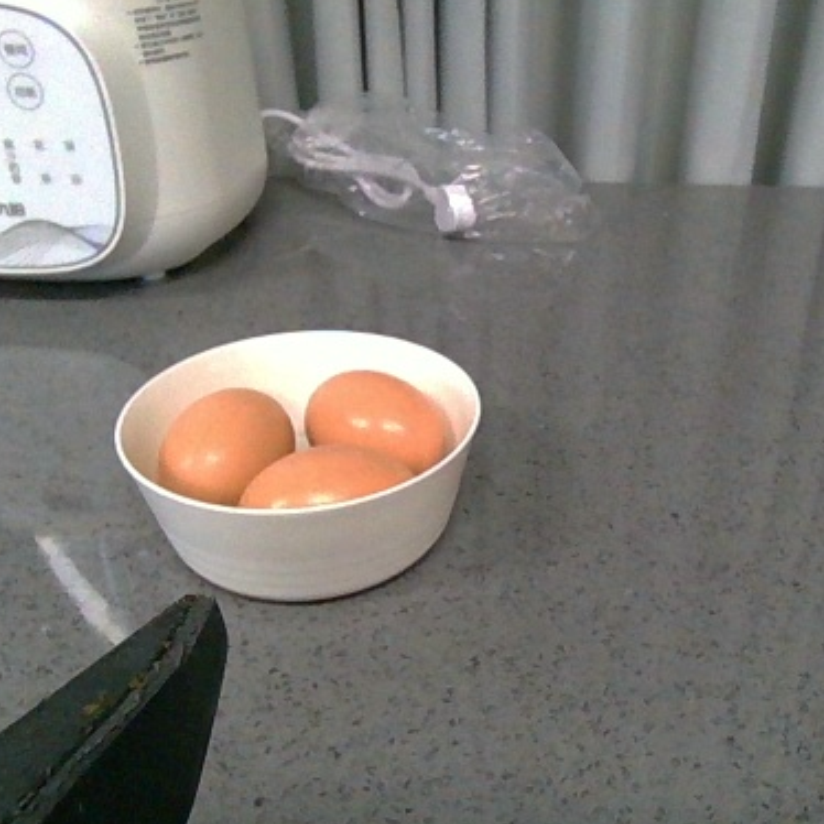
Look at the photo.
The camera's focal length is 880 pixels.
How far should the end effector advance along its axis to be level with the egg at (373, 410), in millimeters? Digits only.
192
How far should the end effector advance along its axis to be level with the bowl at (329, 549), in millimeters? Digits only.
130
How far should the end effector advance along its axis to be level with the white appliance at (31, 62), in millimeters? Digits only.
364
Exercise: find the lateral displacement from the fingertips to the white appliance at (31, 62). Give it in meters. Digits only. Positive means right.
-0.227
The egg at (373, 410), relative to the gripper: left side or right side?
left
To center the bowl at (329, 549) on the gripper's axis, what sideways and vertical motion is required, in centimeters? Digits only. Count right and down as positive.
[-5.7, 9.1]
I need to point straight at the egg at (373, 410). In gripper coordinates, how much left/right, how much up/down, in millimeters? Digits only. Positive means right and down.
[-51, 78]
